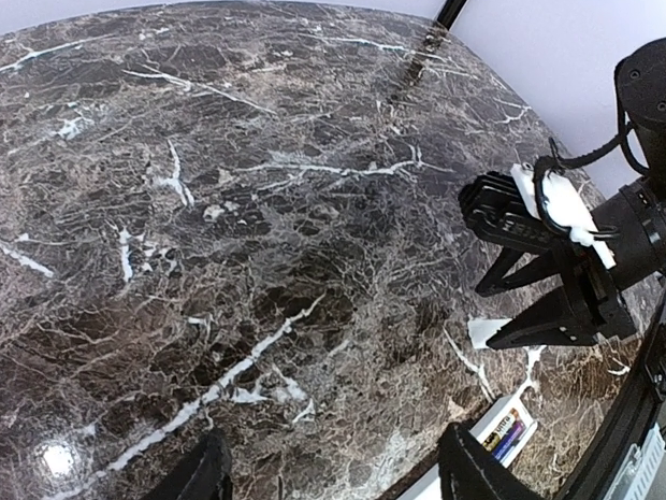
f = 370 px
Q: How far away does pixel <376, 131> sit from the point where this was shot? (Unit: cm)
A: 36.8 cm.
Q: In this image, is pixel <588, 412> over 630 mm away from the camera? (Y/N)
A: N.
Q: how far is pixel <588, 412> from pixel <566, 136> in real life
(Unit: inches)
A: 21.8 in.
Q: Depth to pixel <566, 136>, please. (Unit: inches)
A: 24.0 in.
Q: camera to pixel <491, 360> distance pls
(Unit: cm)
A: 26.7 cm.
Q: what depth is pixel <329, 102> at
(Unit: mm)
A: 369 mm.
